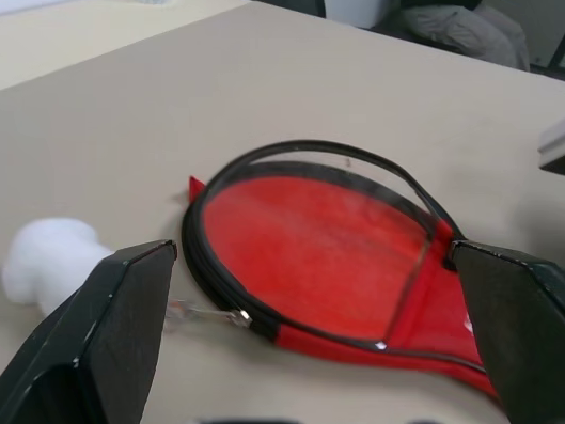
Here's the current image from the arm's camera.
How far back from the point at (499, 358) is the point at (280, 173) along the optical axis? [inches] 9.0
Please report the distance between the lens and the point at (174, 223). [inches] 10.8
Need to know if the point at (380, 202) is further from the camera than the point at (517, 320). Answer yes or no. yes
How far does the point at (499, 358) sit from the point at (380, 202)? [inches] 9.1
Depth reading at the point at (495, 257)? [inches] 3.3
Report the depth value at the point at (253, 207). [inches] 11.0
